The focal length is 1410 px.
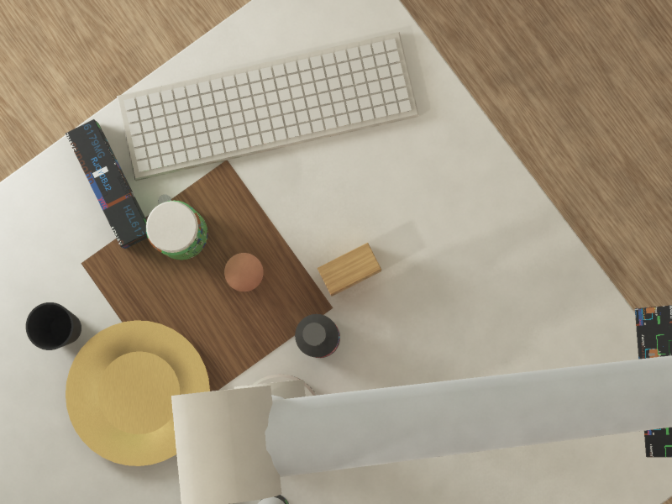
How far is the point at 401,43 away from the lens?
6.925 ft

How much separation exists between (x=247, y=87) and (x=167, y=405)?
48.5 centimetres

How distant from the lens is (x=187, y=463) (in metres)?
1.299

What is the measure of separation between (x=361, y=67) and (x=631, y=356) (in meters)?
0.584

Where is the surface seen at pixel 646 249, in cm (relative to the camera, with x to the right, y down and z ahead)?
(65.4, -0.6, 297.8)

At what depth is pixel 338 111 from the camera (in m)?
2.101

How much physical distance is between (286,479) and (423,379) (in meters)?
0.249

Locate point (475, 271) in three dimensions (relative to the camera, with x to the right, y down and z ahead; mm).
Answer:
(207, 29, 2094)

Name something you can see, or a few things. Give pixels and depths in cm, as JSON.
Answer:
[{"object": "cup", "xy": [52, 326], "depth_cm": 209.8}, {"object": "block", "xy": [349, 269], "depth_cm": 205.1}]

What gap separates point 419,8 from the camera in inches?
119.33

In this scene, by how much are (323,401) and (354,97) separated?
84.8 centimetres

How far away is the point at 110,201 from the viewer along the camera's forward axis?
207.3cm

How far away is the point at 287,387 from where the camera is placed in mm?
1870

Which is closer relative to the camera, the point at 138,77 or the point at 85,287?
the point at 85,287

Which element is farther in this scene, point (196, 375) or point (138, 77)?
point (138, 77)

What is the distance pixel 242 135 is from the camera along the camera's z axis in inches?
82.75

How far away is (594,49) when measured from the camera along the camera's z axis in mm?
3015
